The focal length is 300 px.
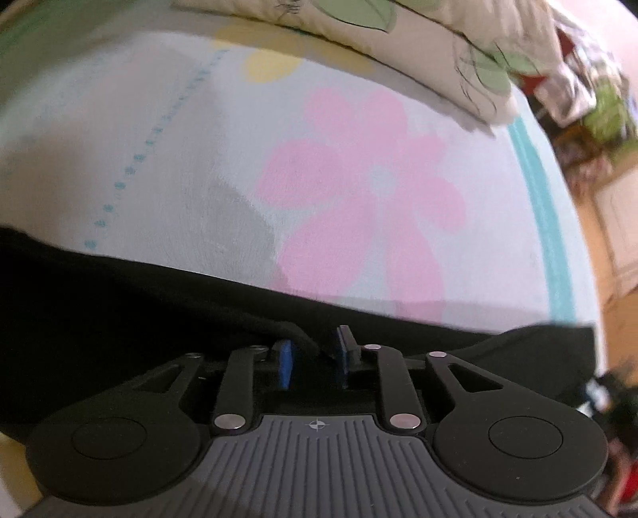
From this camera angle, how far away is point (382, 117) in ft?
1.068

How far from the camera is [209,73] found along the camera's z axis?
0.264 metres

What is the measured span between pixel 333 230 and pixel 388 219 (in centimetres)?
6.1

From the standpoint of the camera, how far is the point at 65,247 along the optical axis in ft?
0.545

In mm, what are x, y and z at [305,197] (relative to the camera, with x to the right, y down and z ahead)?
(-8, -59, 249)

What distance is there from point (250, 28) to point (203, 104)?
0.198m

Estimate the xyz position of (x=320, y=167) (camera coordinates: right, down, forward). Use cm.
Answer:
(0.4, -9.2, 26.4)

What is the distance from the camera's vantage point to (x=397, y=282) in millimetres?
251

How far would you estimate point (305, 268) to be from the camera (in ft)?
0.744

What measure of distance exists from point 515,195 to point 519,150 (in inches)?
6.87

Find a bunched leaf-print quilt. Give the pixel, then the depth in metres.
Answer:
[438,60], 0.335 metres

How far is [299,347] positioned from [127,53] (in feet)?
1.283

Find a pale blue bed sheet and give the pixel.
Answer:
(180, 139)

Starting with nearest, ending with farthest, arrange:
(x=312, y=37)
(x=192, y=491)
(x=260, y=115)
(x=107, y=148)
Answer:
(x=192, y=491)
(x=107, y=148)
(x=260, y=115)
(x=312, y=37)

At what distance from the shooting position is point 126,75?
0.229 meters

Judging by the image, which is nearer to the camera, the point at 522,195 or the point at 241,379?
the point at 241,379

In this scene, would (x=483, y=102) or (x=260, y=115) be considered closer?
(x=260, y=115)

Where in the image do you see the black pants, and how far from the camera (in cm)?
(120,318), 14.2 cm

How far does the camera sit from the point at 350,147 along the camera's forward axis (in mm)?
288

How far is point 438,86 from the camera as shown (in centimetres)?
37.7
